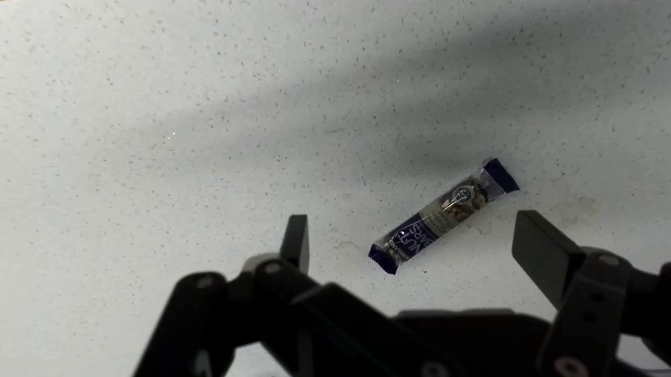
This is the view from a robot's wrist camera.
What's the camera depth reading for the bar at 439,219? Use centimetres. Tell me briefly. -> Approximately 37.9 cm.
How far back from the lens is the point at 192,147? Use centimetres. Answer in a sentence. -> The point at 192,147 sits about 36.2 cm away.
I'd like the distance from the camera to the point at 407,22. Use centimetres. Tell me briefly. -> Roughly 30.8 cm from the viewpoint.
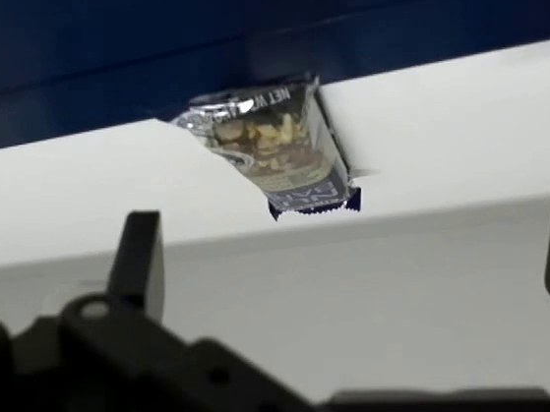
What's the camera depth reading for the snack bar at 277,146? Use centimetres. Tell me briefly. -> Approximately 23.8 cm.
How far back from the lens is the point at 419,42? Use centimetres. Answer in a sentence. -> The point at 419,42 sits about 21.6 cm away.
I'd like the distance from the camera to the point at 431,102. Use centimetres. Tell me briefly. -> Roughly 25.1 cm from the viewpoint.
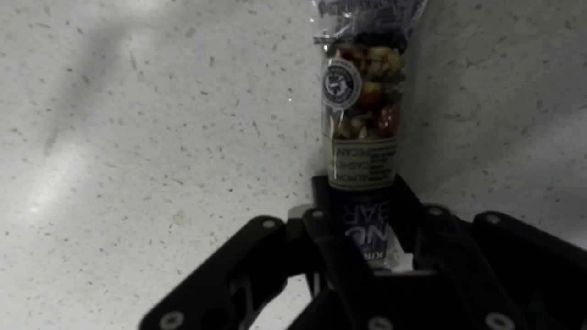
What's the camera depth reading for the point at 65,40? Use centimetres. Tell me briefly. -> Approximately 13.9 cm.
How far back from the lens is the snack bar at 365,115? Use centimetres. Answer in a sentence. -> The snack bar at 365,115 sits about 13.1 cm away.
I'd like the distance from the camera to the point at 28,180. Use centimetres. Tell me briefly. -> Roughly 17.1 cm from the viewpoint.
